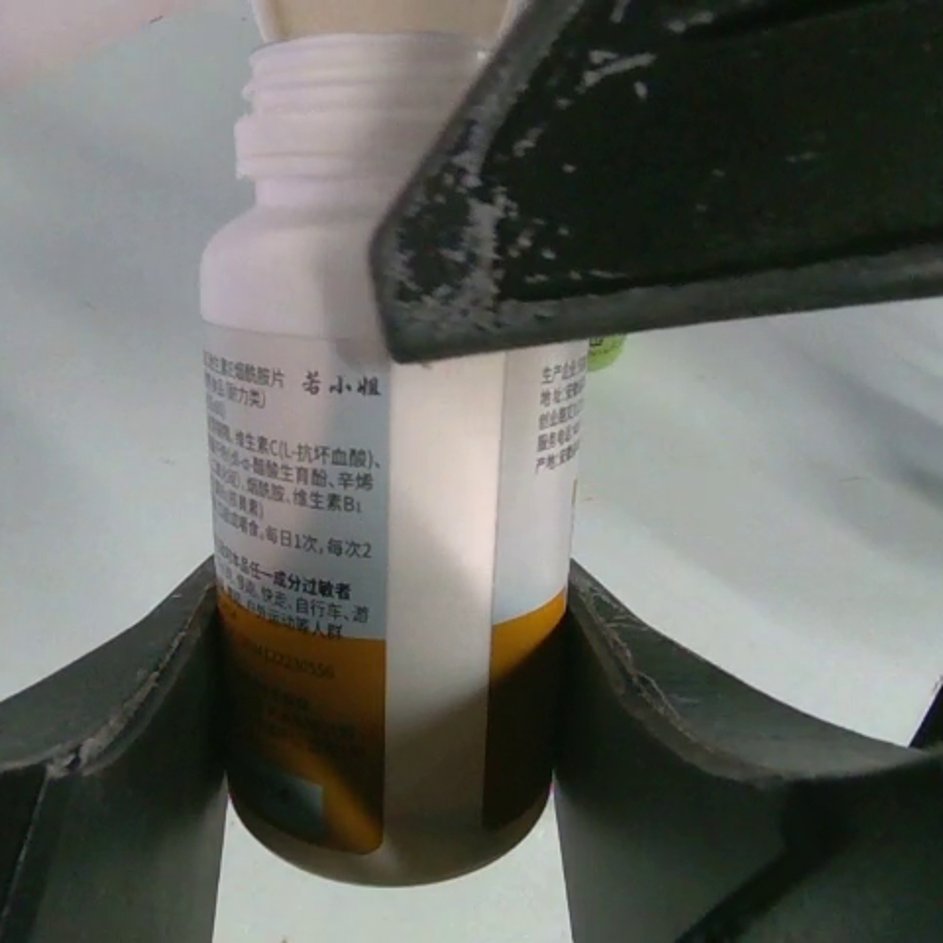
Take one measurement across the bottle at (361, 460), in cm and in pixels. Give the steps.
Physical span ≈ 4.6 cm
Edges: (211, 468), (578, 449)
Apparent span = sqrt((578 - 211)^2 + (468 - 449)^2) = 367 px
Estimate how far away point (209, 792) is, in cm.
11.3
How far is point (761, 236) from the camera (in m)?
0.066
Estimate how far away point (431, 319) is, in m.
0.075
